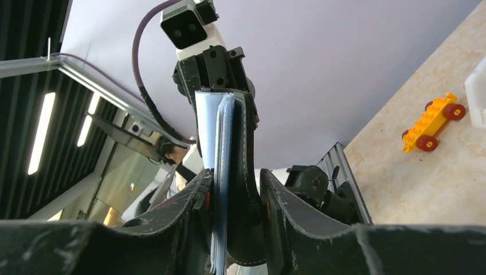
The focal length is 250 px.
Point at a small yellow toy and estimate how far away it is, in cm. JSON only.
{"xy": [444, 111], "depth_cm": 40.6}
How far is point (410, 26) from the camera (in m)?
0.62
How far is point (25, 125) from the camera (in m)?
2.46
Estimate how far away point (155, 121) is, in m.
0.84
